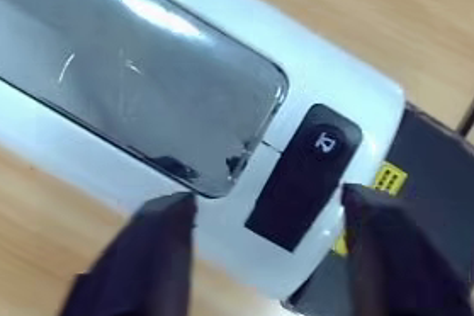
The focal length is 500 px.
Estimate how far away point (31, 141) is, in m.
0.180
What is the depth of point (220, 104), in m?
0.163
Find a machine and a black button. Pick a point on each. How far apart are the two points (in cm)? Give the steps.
Machine: at (50, 12), depth ≈ 16.1 cm
Black button: at (303, 175), depth ≈ 16.5 cm
Gap in the image plane ≈ 9.6 cm
Depth gap = 16.5 - 16.1 = 0.4 cm
Straight-line distance = sqrt(gap in the image plane^2 + depth gap^2) = sqrt(9.6^2 + 0.4^2) = 9.6 cm
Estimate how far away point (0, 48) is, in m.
0.163
